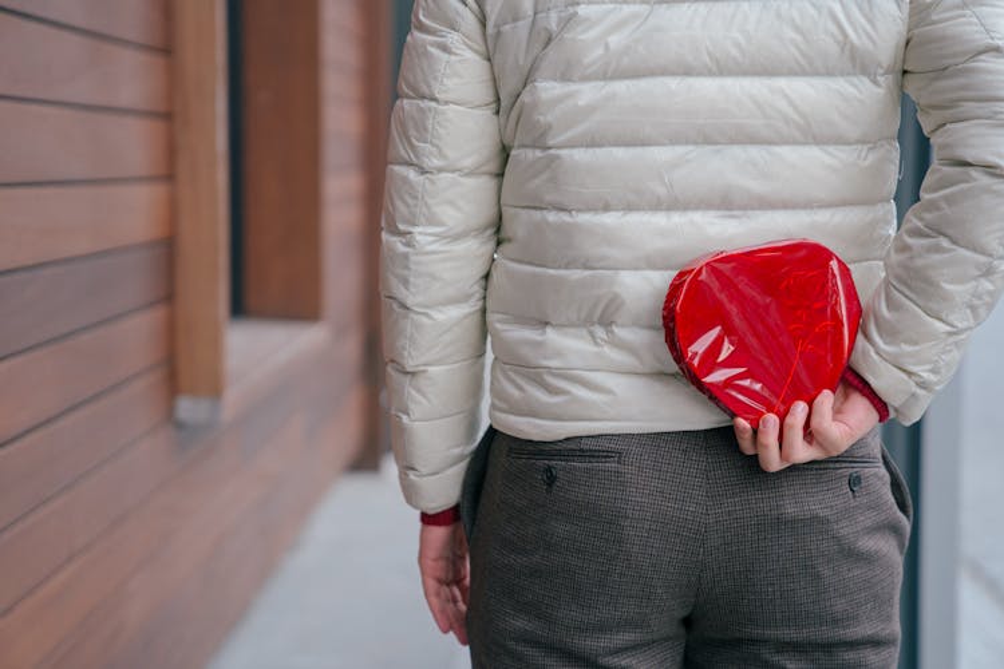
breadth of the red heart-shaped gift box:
0.16 m.
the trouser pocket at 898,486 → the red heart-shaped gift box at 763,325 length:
0.22 m.
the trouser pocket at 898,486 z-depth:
1.73 m.
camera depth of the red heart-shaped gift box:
1.63 m.
